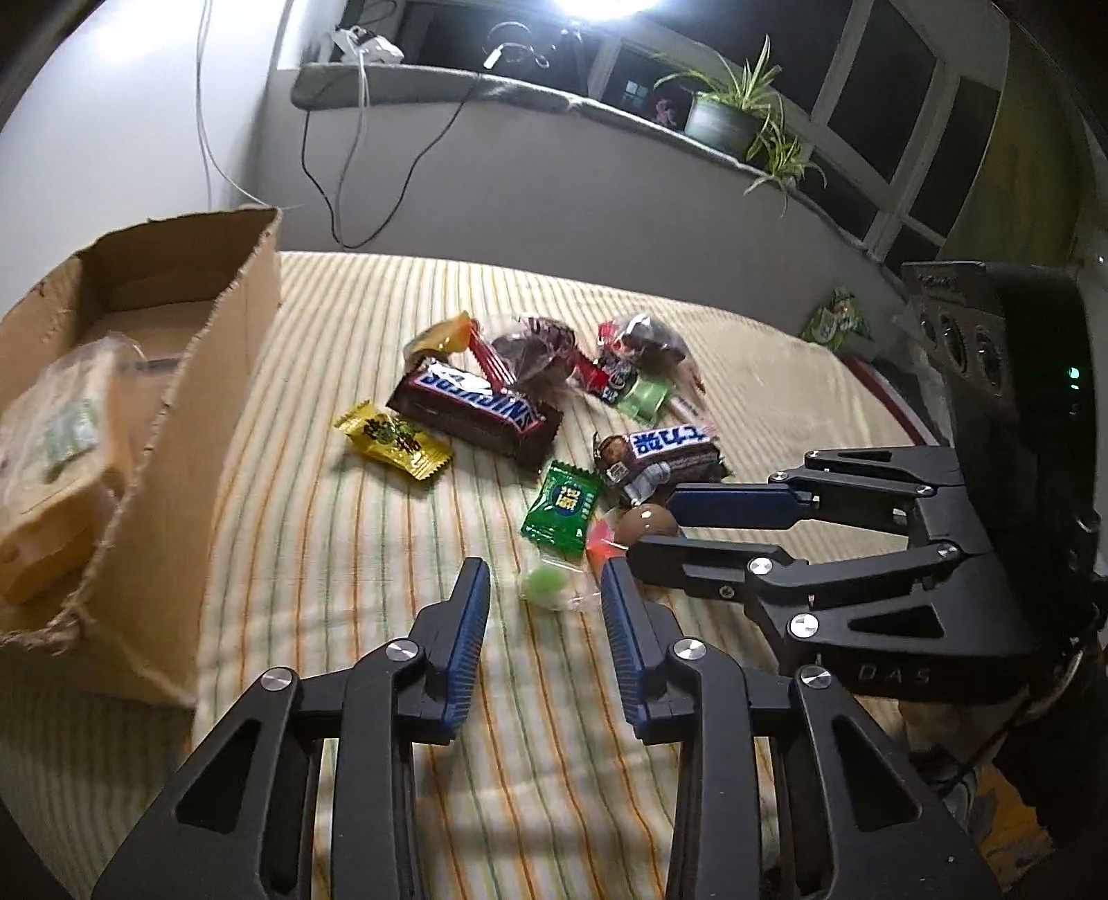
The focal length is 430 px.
Operator: Reading the picture upward from its lower edge, which comes last, the green candy near x=559, y=514 or the potted plant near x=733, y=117?
[A] the green candy
[B] the potted plant
Robot: [B]
Operator: Which side, right or left, should the arm veer to deliberately nudge the potted plant?
[A] left
[B] right
Robot: [B]
Operator: Suppose the photo fades out column by column, beginning on the left. Is the cardboard box near x=206, y=292 gone before the middle of the picture?
[A] yes
[B] no
Robot: [A]
Operator: After an up-down flip of the picture, where would the green candy near x=559, y=514 sit relative to the potted plant: left or right?
[A] left
[B] right
Robot: [A]
Operator: If pixel rows were numbered from the bottom of the photo upward, which of the potted plant or the green candy near x=559, y=514 would sit on a higher-numbered row?
[A] the green candy
[B] the potted plant
Robot: [B]
